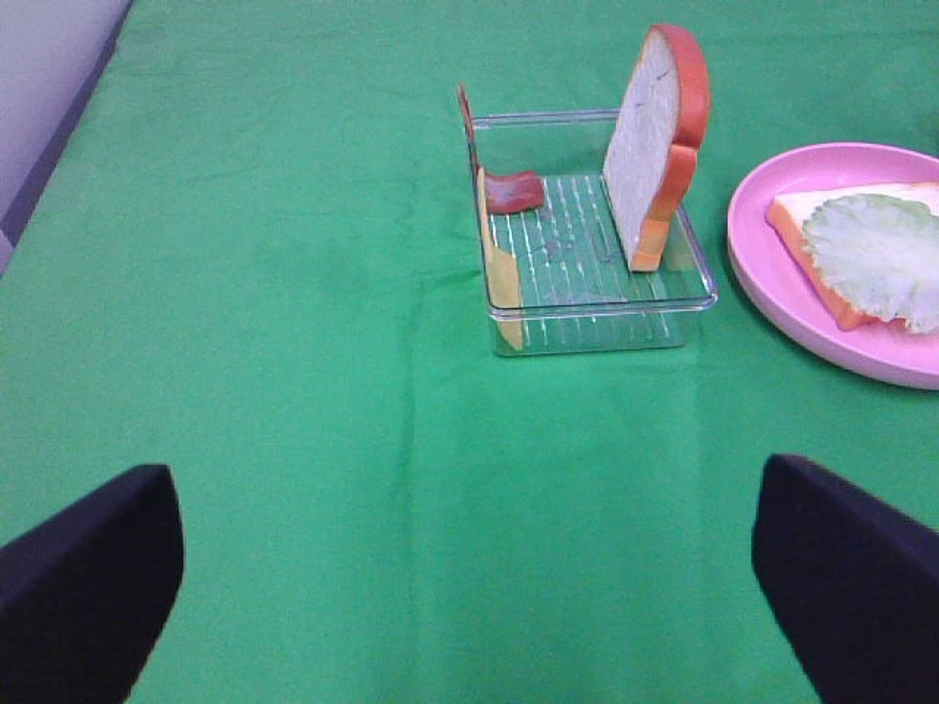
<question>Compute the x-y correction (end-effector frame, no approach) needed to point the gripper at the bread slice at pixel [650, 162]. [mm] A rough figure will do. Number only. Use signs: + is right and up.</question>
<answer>118, 5</answer>
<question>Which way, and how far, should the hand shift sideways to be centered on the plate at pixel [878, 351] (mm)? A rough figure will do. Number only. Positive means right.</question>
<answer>251</answer>
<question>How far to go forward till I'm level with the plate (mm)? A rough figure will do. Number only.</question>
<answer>298</answer>
